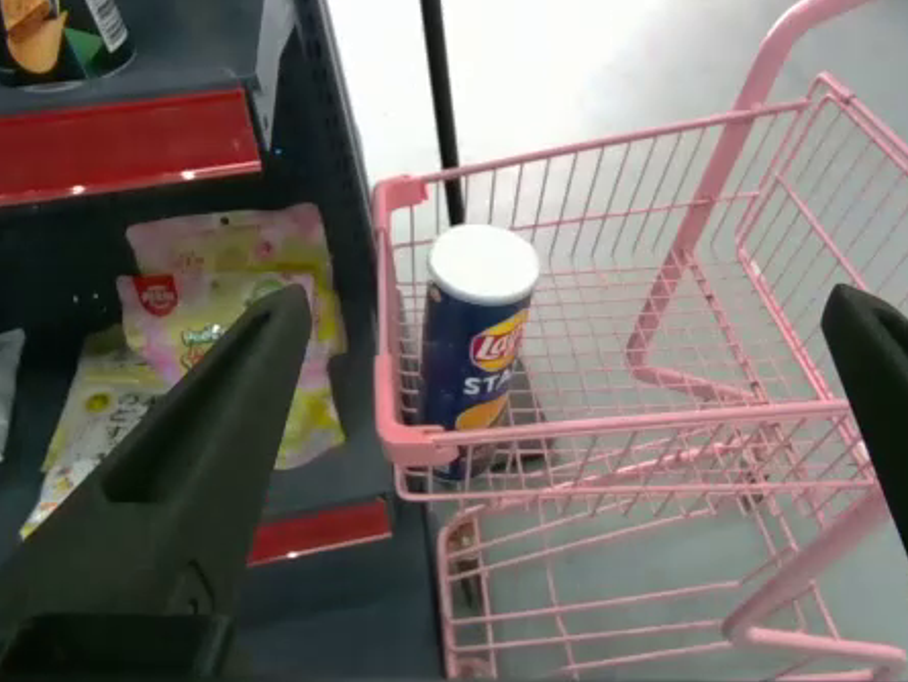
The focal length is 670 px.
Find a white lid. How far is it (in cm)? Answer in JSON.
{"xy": [484, 268], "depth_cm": 39.5}
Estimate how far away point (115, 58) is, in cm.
33.2
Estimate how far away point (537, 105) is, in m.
2.075
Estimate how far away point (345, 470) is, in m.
0.662
